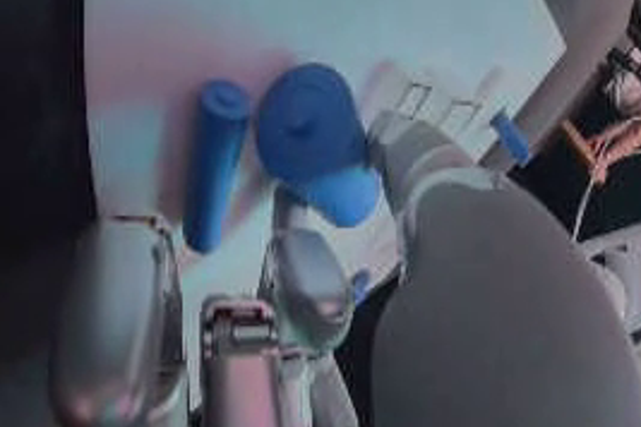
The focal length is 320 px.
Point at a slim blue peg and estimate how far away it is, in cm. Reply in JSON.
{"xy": [214, 159], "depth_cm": 8.1}
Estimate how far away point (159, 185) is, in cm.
9.1
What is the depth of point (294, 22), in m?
0.084
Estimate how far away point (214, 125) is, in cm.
7.5
